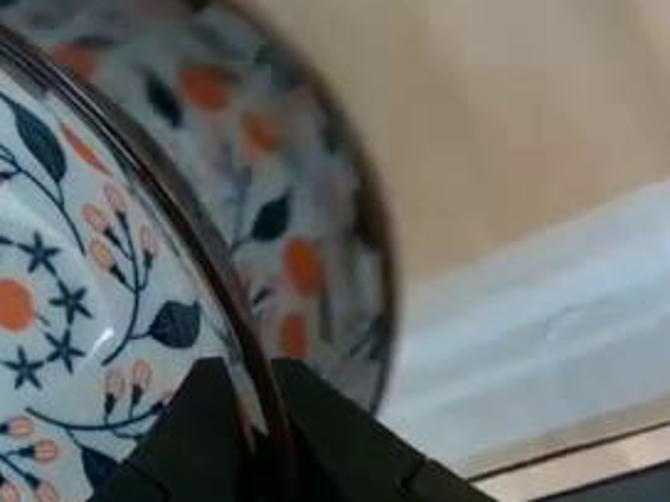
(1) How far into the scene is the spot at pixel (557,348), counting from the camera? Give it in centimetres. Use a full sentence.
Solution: The image puts the spot at pixel (557,348) at a depth of 19.0 centimeters.
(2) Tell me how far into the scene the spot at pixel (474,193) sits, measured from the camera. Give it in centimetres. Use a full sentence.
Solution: The depth at the spot at pixel (474,193) is 18.5 centimeters.
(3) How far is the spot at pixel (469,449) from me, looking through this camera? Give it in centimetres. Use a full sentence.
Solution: The spot at pixel (469,449) has a depth from the camera of 20.0 centimeters.
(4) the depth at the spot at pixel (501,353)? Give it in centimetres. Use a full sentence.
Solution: In this image, the depth of the spot at pixel (501,353) is roughly 19.3 centimeters.
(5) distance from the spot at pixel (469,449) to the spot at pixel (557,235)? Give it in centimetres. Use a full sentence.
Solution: In the real scene, the spot at pixel (469,449) and the spot at pixel (557,235) are separated by 5.5 centimeters, point to point.
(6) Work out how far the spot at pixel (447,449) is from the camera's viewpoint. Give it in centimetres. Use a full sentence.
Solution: The distance from the camera to the spot at pixel (447,449) comes out to 20.1 centimeters.
